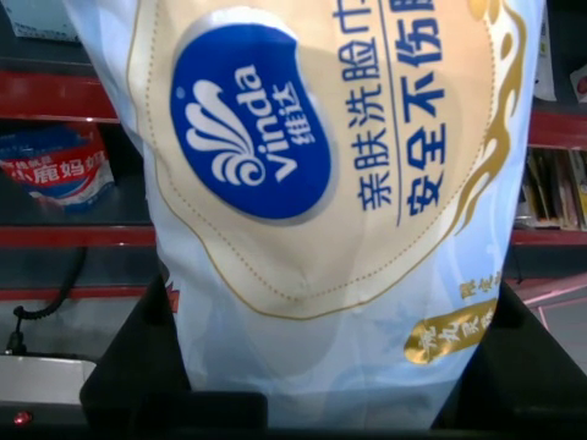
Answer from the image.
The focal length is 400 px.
The distance from the camera to the spot at pixel <61, 271> is 101 cm.
Seen from the camera, the spot at pixel <6, 252> lies further off than the spot at pixel <525, 226> by about 14 cm.
Measured point to point, the spot at pixel <72, 190> and the spot at pixel <575, 185> are 100 cm apart.
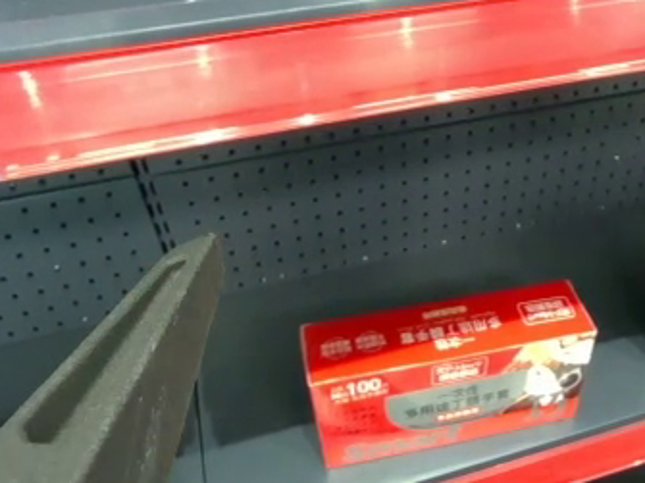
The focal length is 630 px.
The distance from the camera to the spot at pixel <409, 37> is 26 cm.
Seen from the camera, the spot at pixel <565, 420> lies further off than the spot at pixel <147, 97> by about 30 cm.
Measured point to point, the spot at pixel <501, 381> and the spot at pixel <409, 37> are 34 cm apart.
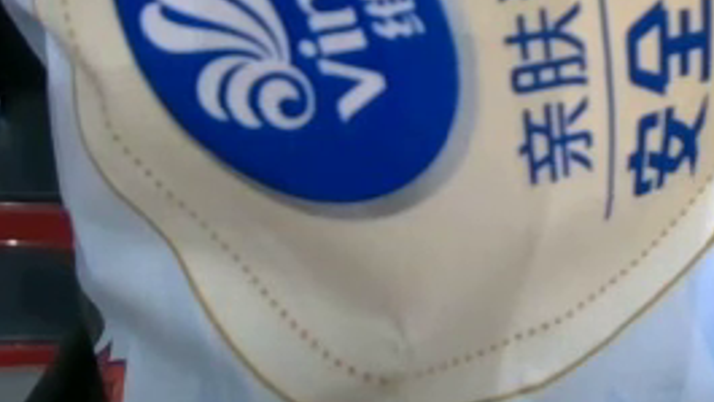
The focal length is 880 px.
The distance from the camera to the spot at pixel <17, 211> is 70 cm.
Seen from the camera, the spot at pixel <17, 354> lies further off than the spot at pixel <49, 187> by about 34 cm.
Measured point to point, the spot at pixel <17, 211> and the spot at pixel <17, 354> are 41 cm apart.
